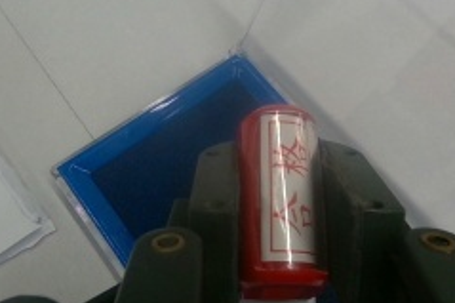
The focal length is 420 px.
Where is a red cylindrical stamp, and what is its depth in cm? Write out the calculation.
Pixel: (278, 161)
Opposite edges: (280, 105), (284, 299)
Span in the image = sqrt((284 - 280)^2 + (299 - 105)^2) = 194 px
True span: about 4.4 cm
Depth = focal length * true span / span in the image = 420 * 4.4 / 194 = 9.5 cm
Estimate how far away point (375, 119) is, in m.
0.178
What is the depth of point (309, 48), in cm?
19.0
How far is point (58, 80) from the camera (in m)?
0.175
